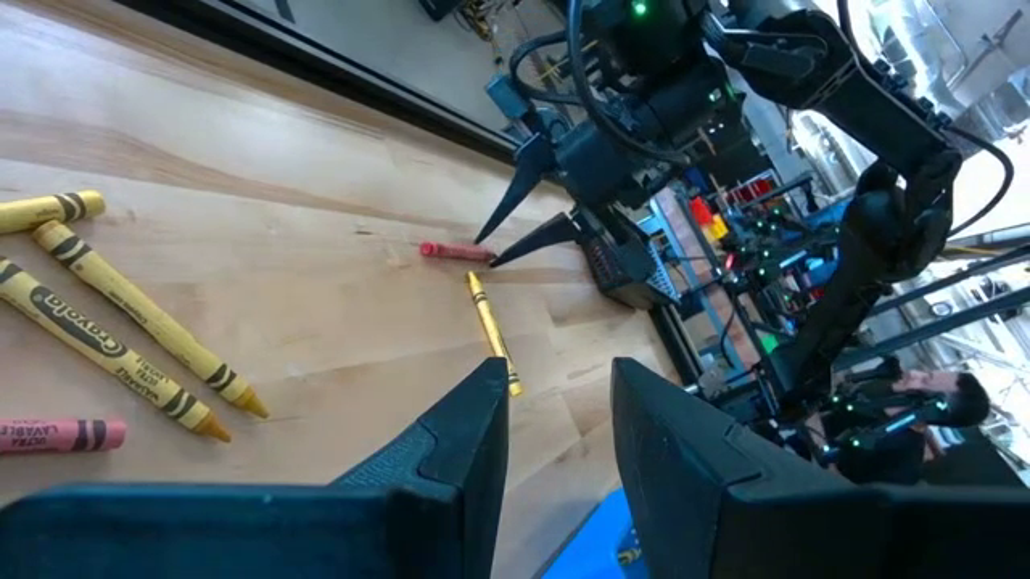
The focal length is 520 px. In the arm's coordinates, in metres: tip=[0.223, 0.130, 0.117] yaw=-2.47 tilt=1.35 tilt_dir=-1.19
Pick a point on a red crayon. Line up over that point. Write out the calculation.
Red crayon: pixel (435, 250)
Going straight down, the gripper lands at: (214, 556)
Error right in the picture: about 0.054 m
Error up in the picture: about 0.218 m
Picture right, in the arm's axes = (cos(yaw), sin(yaw)) = (cos(-2.47), sin(-2.47)) = (-0.783, -0.622)
Picture up, in the arm's axes = (-sin(yaw), cos(yaw)) = (0.622, -0.783)
Move = error right * picture right + error up * picture up = 0.054 * (-0.783, -0.622) + 0.218 * (0.622, -0.783) = (0.093, -0.204) m
Goal = tip + move = (0.223, 0.130) + (0.093, -0.204) = (0.316, -0.074) m
Length of the move = sqrt(0.093^2 + (-0.204)^2) = 0.224 m
Lined up before the move (within 0.02 m)? 0.224 >= 0.02, so no
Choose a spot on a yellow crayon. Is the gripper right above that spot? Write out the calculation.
Yellow crayon: pixel (26, 295)
Going straight down, the gripper lands at: (214, 556)
Error right in the picture: about -0.085 m
Error up in the picture: about 0.044 m
Picture right, in the arm's axes = (cos(yaw), sin(yaw)) = (cos(-2.47), sin(-2.47)) = (-0.783, -0.622)
Picture up, in the arm's axes = (-sin(yaw), cos(yaw)) = (0.622, -0.783)
Move = error right * picture right + error up * picture up = -0.085 * (-0.783, -0.622) + 0.044 * (0.622, -0.783) = (0.094, 0.018) m
Goal = tip + move = (0.223, 0.130) + (0.094, 0.018) = (0.317, 0.148) m
Length of the move = sqrt(0.094^2 + 0.018^2) = 0.096 m
Lined up (within 0.02 m)? 0.096 >= 0.02, so no
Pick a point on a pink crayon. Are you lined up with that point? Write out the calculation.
Pink crayon: pixel (26, 435)
Going straight down, the gripper lands at: (214, 556)
Error right in the picture: about -0.062 m
Error up in the picture: about 0.009 m
Picture right, in the arm's axes = (cos(yaw), sin(yaw)) = (cos(-2.47), sin(-2.47)) = (-0.783, -0.622)
Picture up, in the arm's axes = (-sin(yaw), cos(yaw)) = (0.622, -0.783)
Move = error right * picture right + error up * picture up = -0.062 * (-0.783, -0.622) + 0.009 * (0.622, -0.783) = (0.054, 0.032) m
Goal = tip + move = (0.223, 0.130) + (0.054, 0.032) = (0.277, 0.162) m
Length of the move = sqrt(0.054^2 + 0.032^2) = 0.063 m
Lined up (within 0.02 m)? 0.063 >= 0.02, so no
